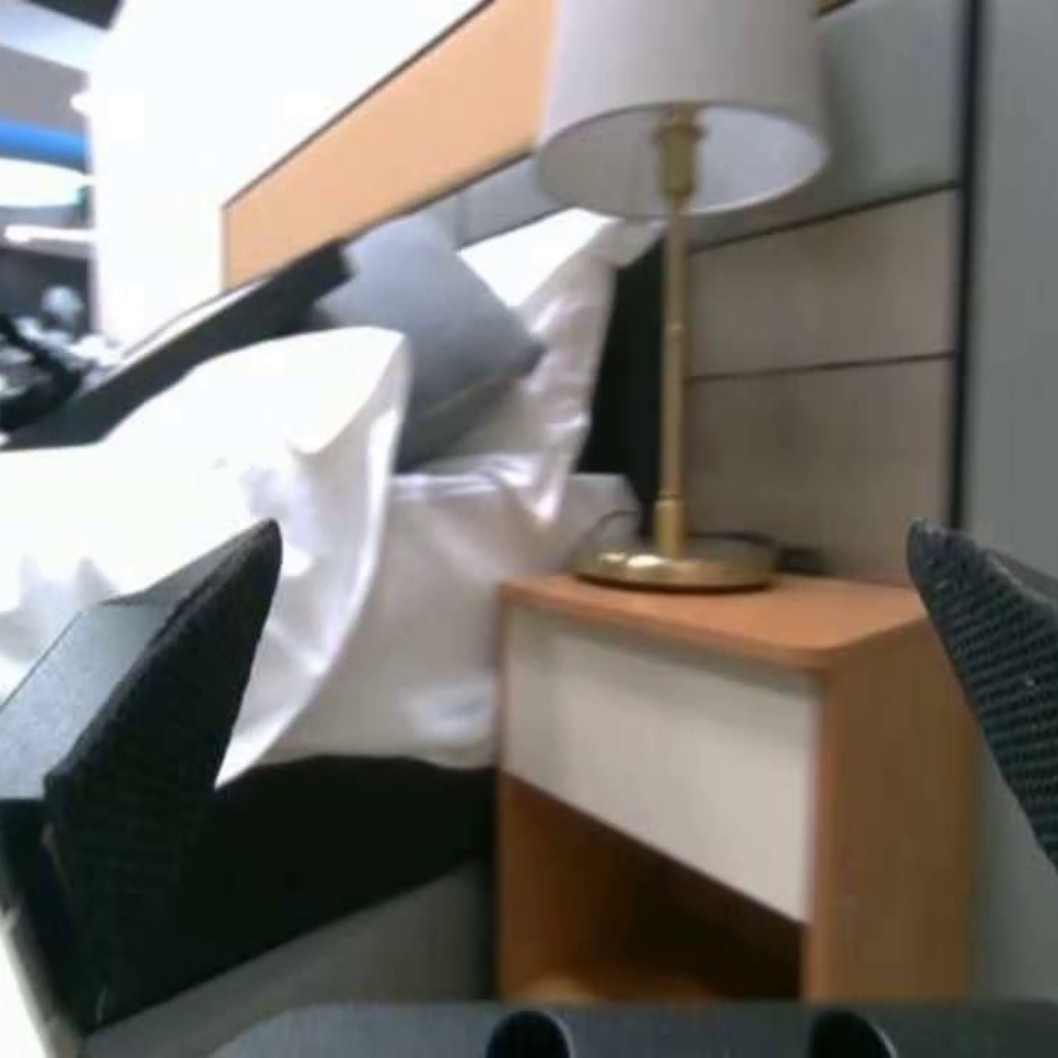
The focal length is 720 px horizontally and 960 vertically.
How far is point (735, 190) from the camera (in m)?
0.873
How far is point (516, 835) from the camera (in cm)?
86.0
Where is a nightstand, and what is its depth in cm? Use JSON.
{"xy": [735, 781], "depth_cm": 59.7}
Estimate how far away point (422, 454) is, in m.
0.837
